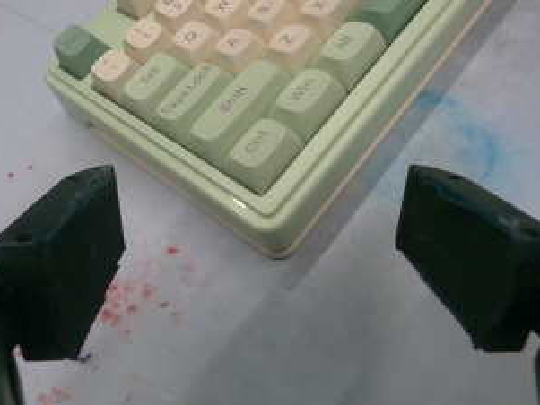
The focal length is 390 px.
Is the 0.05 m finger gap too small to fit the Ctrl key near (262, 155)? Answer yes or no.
No.
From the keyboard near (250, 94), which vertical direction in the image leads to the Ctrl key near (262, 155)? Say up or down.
down
